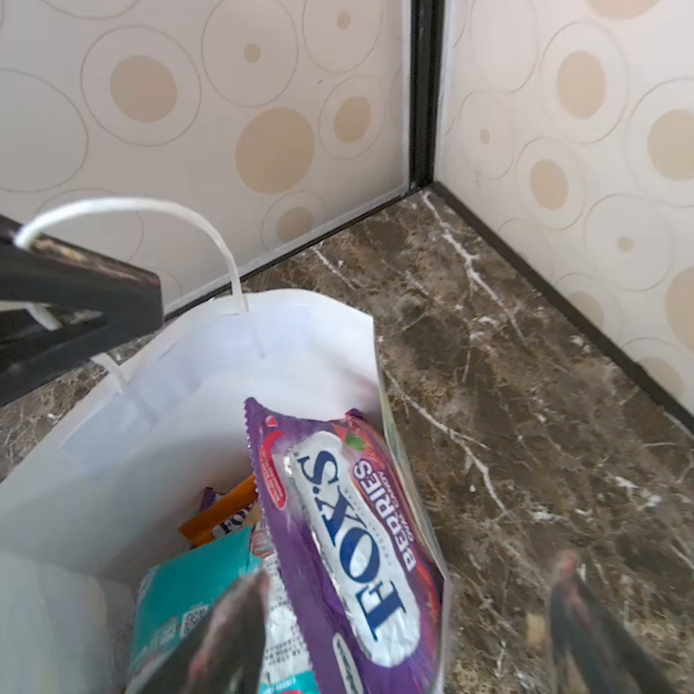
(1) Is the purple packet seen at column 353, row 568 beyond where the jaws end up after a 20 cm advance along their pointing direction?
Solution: No
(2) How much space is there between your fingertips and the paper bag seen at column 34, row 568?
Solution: 20.3 cm.
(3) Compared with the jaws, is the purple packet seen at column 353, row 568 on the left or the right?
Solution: Looks like left.
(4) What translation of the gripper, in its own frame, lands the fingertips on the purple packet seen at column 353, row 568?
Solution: It's 2.2 cm left, 7.8 cm down and 6.8 cm forward.
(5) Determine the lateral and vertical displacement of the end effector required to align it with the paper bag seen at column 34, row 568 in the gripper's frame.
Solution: In the gripper's frame, pointing the fingers straight at the paper bag seen at column 34, row 568 calls for a shift of 16.6 cm left and 8.9 cm down.
